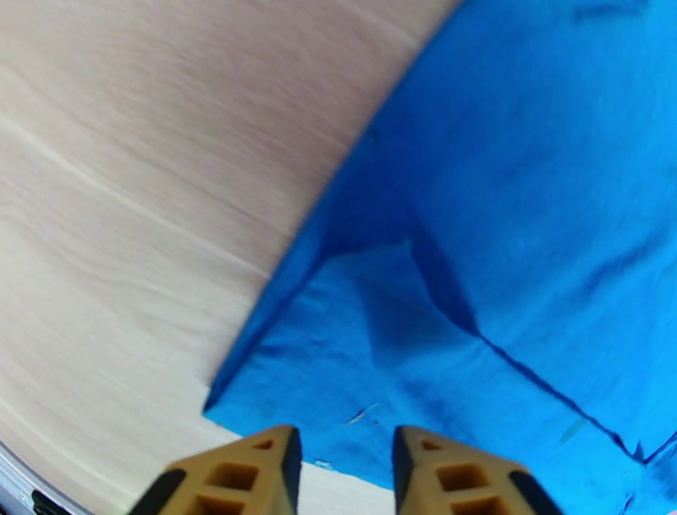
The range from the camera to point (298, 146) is 4 in.
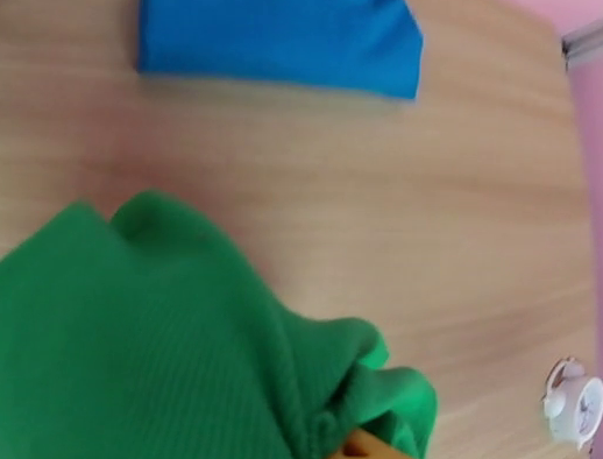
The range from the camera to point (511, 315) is 20 in.
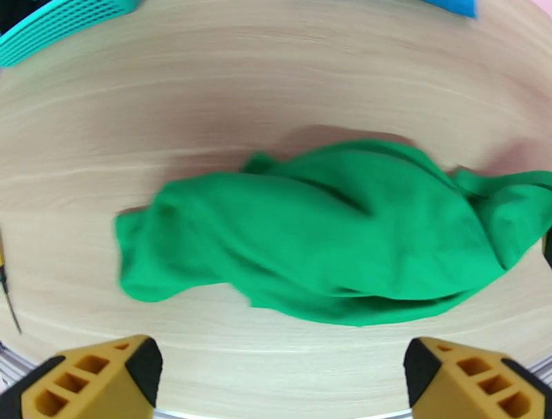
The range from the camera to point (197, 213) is 8 in.
